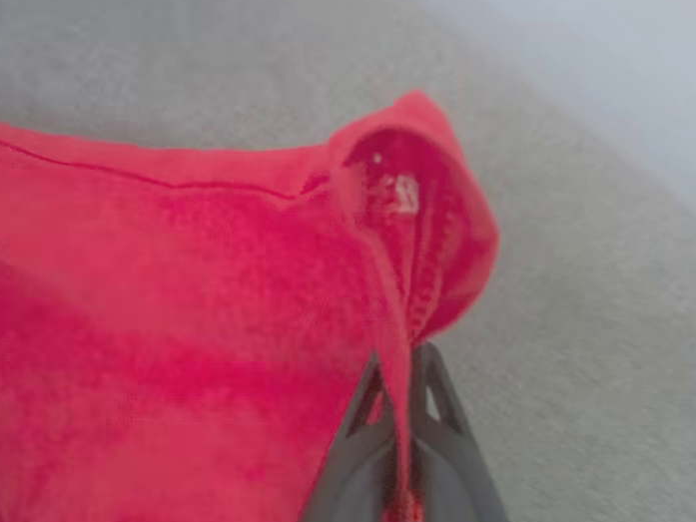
The spot at x=613, y=333 is at a depth of 0.24 metres.
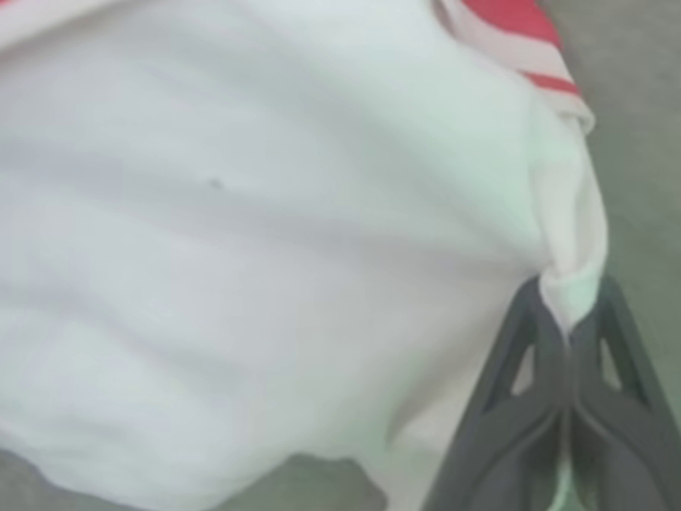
The spot at x=425, y=46 is at a depth of 0.08 metres.
